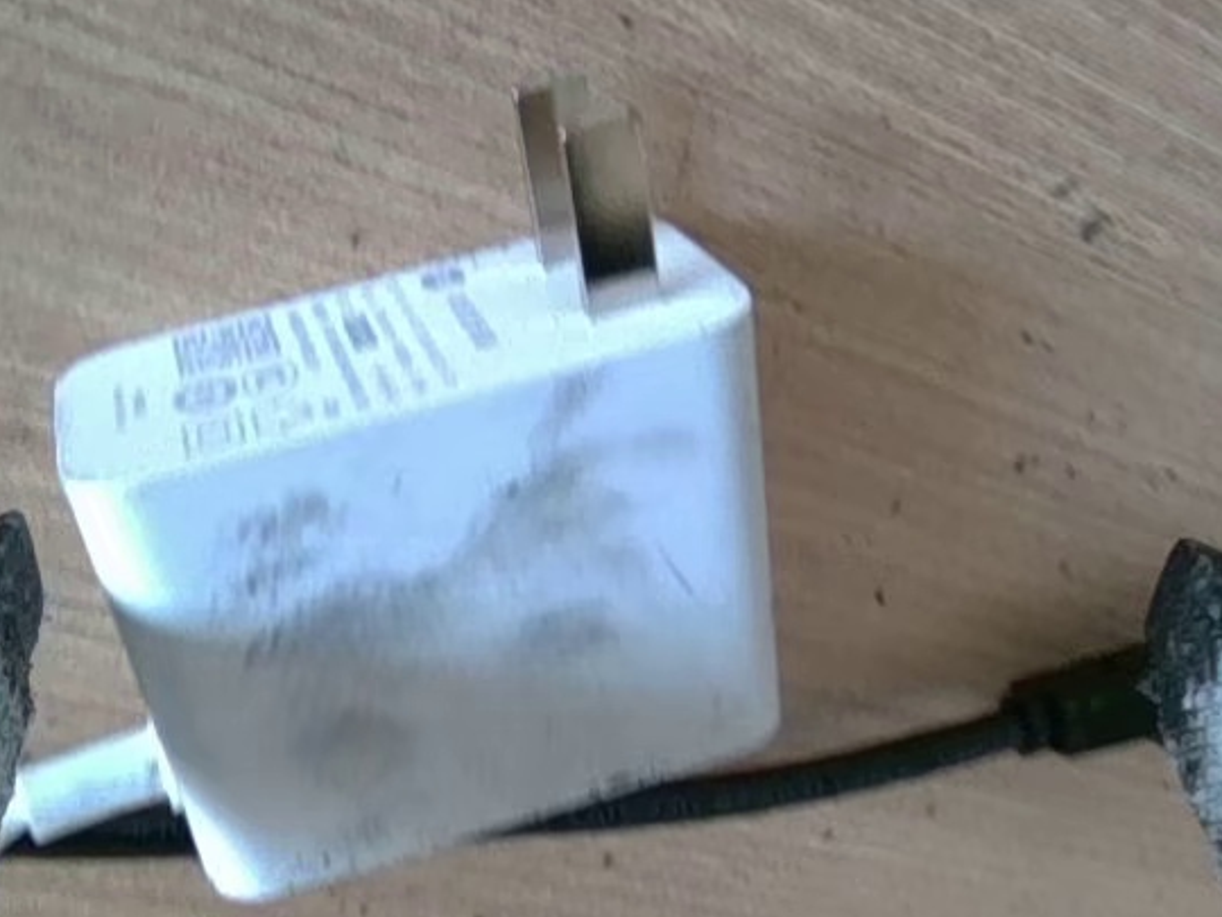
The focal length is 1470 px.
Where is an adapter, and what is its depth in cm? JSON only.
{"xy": [431, 560], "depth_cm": 12.0}
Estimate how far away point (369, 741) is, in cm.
12.8
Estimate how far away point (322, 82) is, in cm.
14.3
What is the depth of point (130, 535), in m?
0.12
